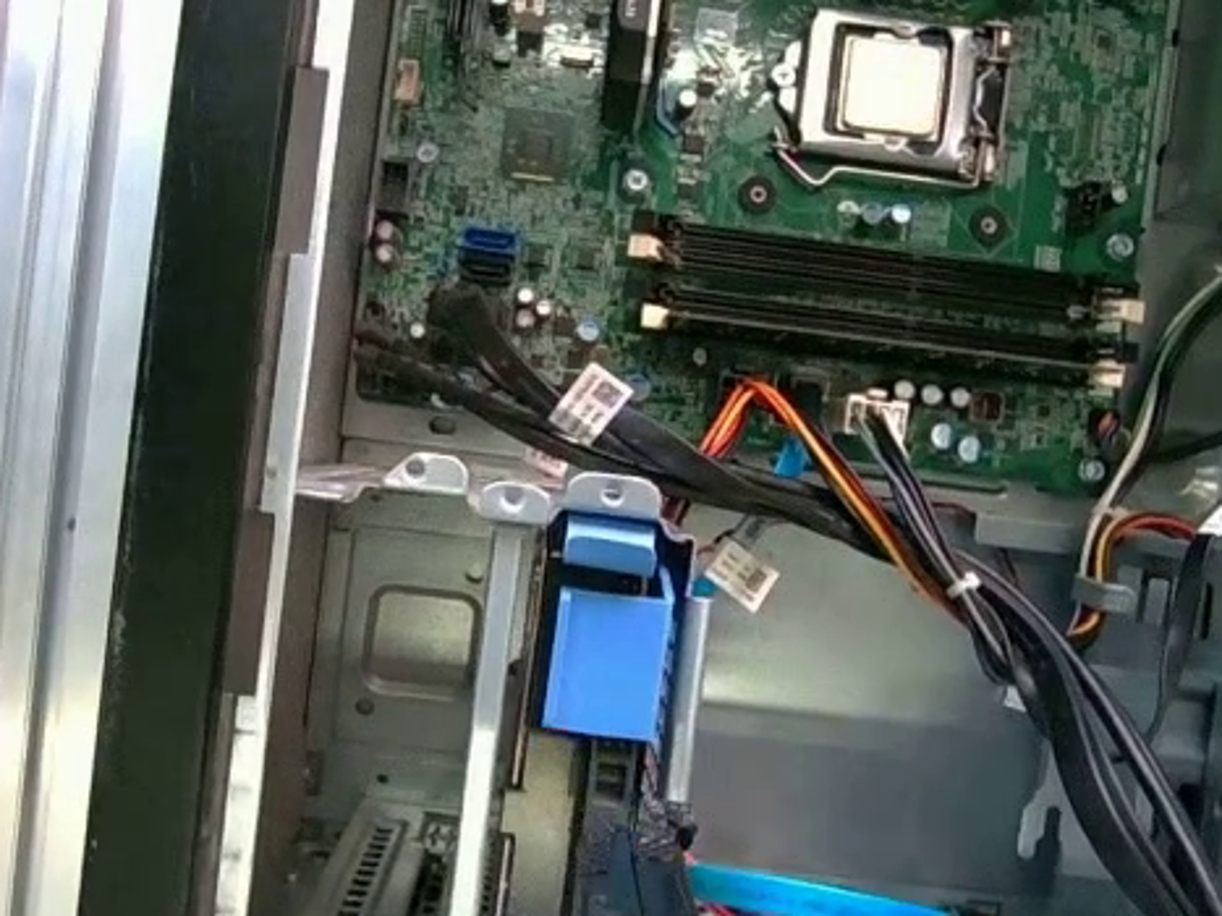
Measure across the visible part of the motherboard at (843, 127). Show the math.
Real size: about 24.5 cm
Opposite edges: (393, 76), (1152, 163)
Size in the image = sqrt((1152 - 393)^2 + (163 - 76)^2) = 764 px
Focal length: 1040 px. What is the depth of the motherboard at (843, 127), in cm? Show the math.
Depth = focal length * real size / size in the image = 1040 * 24.5 / 764 = 33.4 cm
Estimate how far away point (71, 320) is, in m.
0.341
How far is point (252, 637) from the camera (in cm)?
17.7
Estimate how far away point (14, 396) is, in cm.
34.2
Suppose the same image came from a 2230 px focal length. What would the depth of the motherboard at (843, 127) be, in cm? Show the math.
Depth = focal length * real size / size in the image = 2230 * 24.5 / 764 = 71.5 cm
